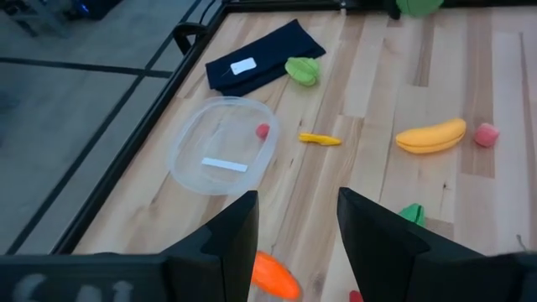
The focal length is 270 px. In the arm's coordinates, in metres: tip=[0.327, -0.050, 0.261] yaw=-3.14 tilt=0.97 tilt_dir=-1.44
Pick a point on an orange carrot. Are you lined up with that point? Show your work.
Orange carrot: at (273, 278)
Spot straight below the gripper: (322, 295)
Error right in the image ≈ -0.055 m
Error up in the image ≈ 0.016 m
Image right, in the arm's axes = (cos(yaw), sin(yaw)) = (cos(-3.14), sin(-3.14)) = (-1.000, -0.002)
Image up, in the arm's axes = (-sin(yaw), cos(yaw)) = (0.002, -1.000)
Move = error right × image right + error up × image up = -0.055 × (-1.000, -0.002) + 0.016 × (0.002, -1.000) = (0.055, -0.016) m
Target = tip + move = (0.327, -0.050) + (0.055, -0.016) = (0.382, -0.066) m
Length of the move = √(0.055² + (-0.016)²) = 0.057 m
Lined up (within 0.02 m)? 0.057 ≥ 0.02, so no
